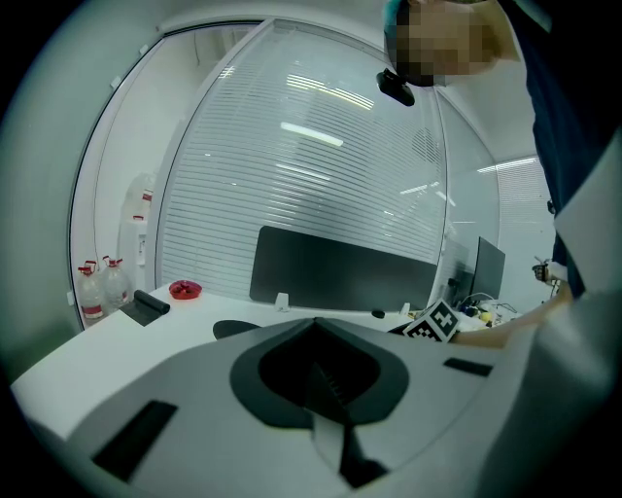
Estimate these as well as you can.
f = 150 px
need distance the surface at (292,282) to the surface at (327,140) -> About 0.516 m
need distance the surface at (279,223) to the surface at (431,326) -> About 0.464 m
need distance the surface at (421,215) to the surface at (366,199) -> About 0.317 m
